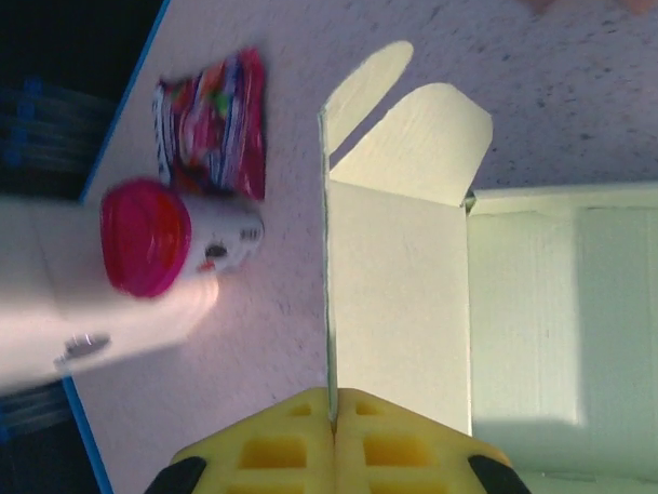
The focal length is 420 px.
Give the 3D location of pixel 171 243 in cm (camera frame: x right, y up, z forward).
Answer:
(-11.2, 0.2, 30.0)

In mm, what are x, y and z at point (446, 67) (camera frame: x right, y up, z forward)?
(77, 117, 278)

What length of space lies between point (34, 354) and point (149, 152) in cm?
26.6

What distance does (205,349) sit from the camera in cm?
44.8

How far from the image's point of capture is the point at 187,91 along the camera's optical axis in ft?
1.305

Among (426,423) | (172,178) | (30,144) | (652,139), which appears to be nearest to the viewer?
(426,423)

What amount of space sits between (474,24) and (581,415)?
23.7 centimetres

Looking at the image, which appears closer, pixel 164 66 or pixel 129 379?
pixel 164 66

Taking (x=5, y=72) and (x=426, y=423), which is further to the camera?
(x=5, y=72)

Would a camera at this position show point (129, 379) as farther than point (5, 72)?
Yes

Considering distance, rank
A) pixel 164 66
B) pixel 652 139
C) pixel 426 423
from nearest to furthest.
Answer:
pixel 426 423 < pixel 652 139 < pixel 164 66

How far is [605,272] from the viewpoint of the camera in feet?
0.705

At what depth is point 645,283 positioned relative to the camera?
20.7 cm

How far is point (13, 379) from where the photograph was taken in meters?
0.335

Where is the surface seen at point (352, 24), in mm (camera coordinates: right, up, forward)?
(18, 168, 321)

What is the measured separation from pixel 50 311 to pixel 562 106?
0.363 metres

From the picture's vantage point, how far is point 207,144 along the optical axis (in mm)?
369

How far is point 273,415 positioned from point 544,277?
0.198 m

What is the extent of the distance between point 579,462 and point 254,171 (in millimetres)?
309

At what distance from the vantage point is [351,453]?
0.064 metres

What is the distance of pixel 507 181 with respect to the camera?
256 millimetres

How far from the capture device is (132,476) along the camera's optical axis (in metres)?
0.560

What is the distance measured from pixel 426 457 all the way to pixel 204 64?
17.66 inches
